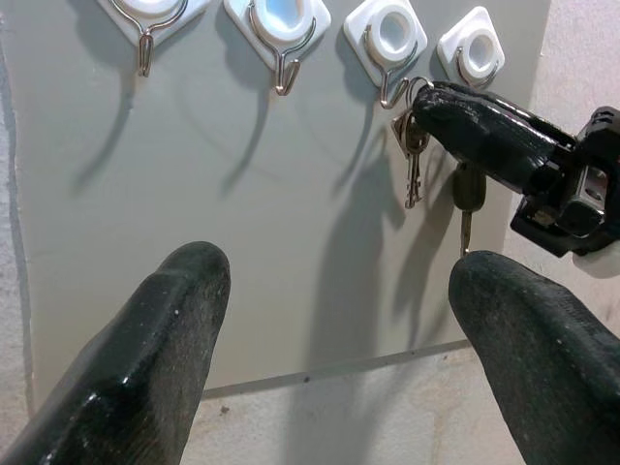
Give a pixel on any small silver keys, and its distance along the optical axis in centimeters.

[411, 154], 24 centimeters

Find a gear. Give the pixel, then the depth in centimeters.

The camera can't see the gear from here.

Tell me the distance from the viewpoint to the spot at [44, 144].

16 centimeters

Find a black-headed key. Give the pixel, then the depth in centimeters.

[467, 194], 24 centimeters

